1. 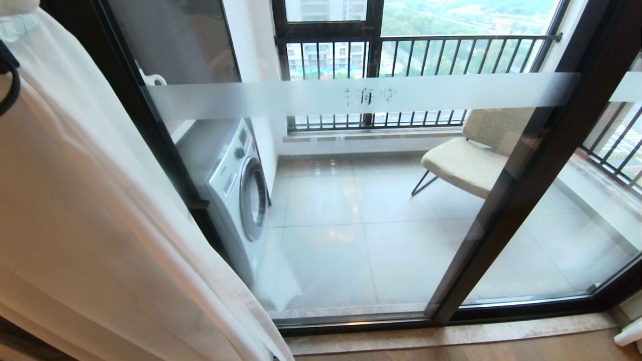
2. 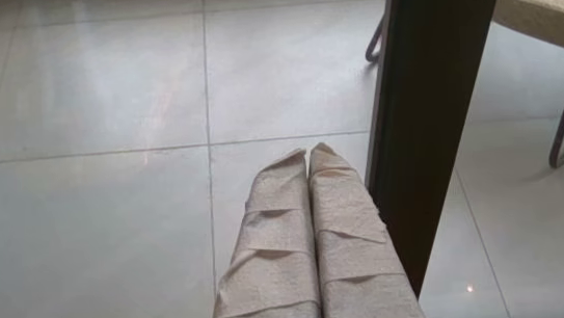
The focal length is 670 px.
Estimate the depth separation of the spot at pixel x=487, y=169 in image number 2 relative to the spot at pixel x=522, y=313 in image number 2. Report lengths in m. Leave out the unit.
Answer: 0.22
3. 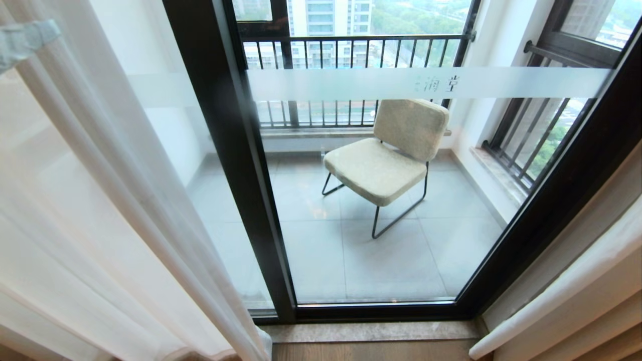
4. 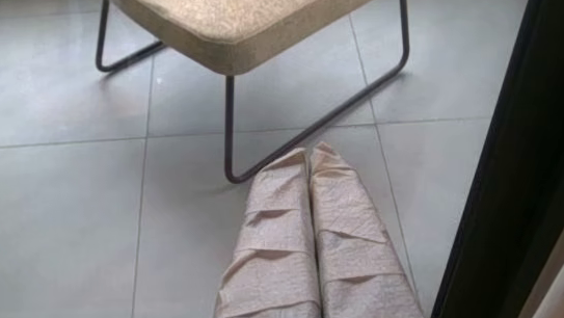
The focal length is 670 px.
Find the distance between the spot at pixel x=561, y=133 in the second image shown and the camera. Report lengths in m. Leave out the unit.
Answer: 1.33
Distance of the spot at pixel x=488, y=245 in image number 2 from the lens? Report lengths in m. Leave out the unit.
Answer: 1.26
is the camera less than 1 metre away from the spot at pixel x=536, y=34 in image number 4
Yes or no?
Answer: yes
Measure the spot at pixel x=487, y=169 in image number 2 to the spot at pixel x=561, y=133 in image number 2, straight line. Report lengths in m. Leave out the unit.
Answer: 0.15
